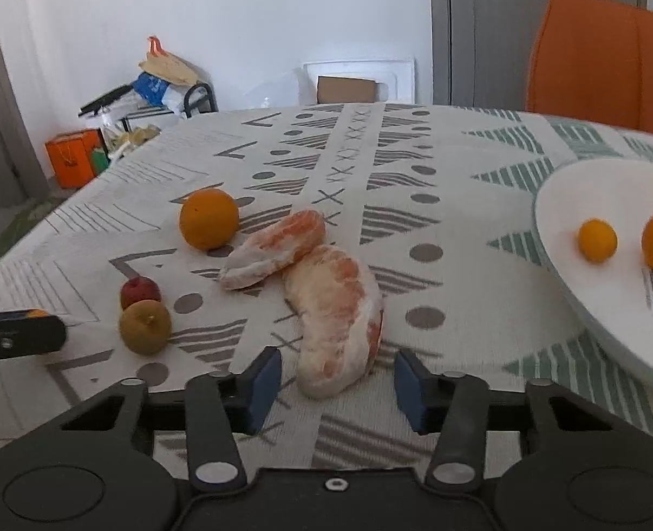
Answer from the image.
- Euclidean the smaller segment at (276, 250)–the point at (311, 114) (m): 0.275
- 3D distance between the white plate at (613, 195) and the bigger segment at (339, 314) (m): 0.195
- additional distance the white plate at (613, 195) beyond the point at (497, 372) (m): 0.053
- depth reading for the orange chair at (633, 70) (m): 0.490
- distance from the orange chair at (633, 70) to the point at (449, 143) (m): 0.512
